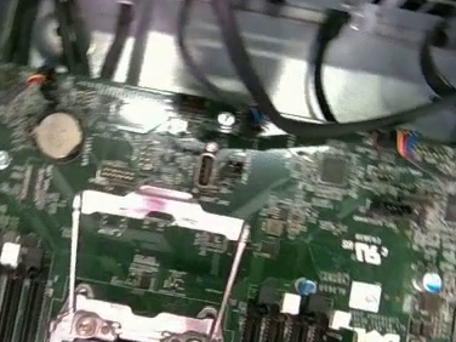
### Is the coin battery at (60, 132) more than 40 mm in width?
no

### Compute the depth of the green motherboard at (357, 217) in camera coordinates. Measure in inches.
8.4 in.

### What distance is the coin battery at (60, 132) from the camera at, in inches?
8.2 in, roughly.

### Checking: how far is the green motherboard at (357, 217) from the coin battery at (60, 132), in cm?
roughly 13.6 cm

